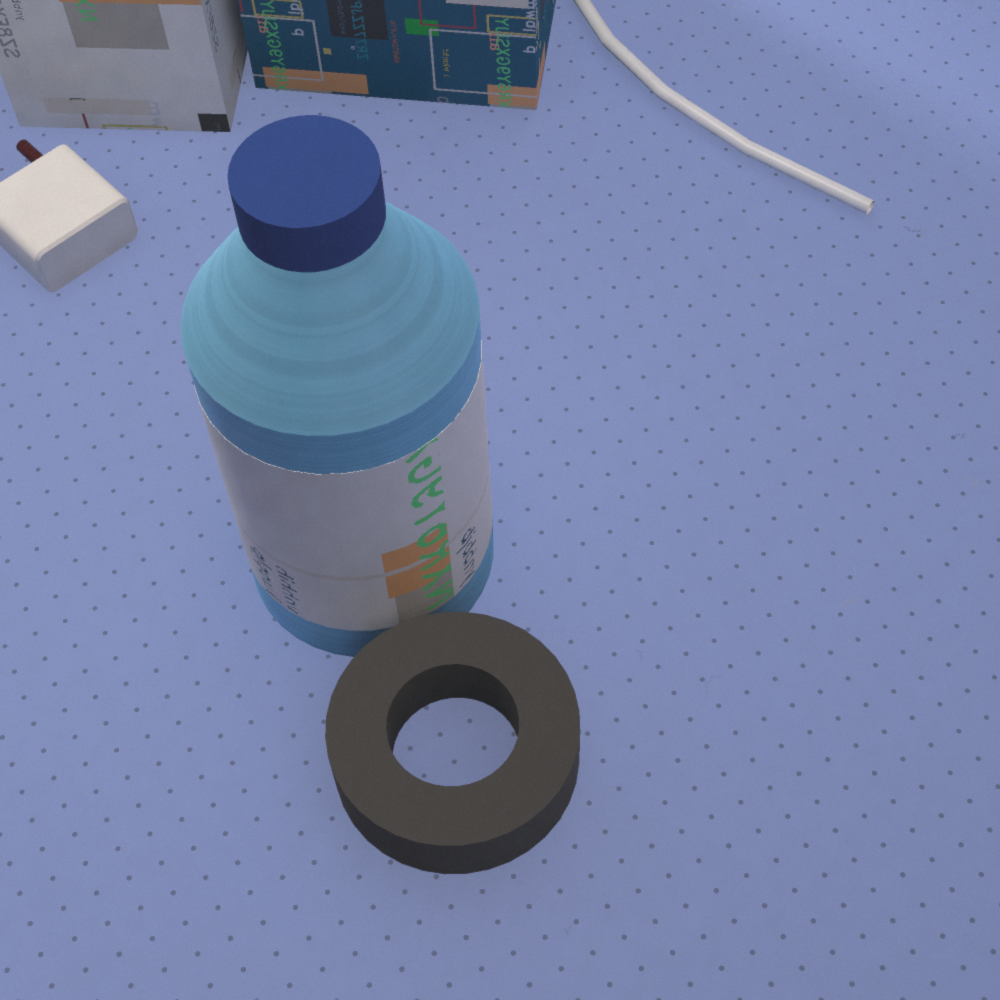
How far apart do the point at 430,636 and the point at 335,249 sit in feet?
0.397

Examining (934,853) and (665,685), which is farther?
(665,685)

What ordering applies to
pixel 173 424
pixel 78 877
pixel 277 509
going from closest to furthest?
pixel 277 509 → pixel 78 877 → pixel 173 424

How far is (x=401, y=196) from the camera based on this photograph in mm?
514

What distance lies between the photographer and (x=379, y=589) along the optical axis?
39.9 cm

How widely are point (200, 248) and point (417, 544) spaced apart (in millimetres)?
162

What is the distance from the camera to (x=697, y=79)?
0.538 m

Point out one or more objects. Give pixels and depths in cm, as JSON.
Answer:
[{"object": "bottle", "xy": [342, 391], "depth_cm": 33.9}]

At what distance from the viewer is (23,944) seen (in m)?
0.390

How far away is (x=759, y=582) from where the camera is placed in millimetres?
437

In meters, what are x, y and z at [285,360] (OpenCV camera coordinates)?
(-0.044, -0.028, 0.337)

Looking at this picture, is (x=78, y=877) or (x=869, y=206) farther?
(x=869, y=206)

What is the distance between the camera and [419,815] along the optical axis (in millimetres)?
384

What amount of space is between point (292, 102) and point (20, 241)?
105mm

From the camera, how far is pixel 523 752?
0.392 metres

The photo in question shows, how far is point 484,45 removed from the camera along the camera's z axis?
51.1 cm

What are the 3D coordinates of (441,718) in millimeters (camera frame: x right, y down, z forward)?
(-15, 55, 418)

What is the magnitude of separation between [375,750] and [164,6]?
236 millimetres
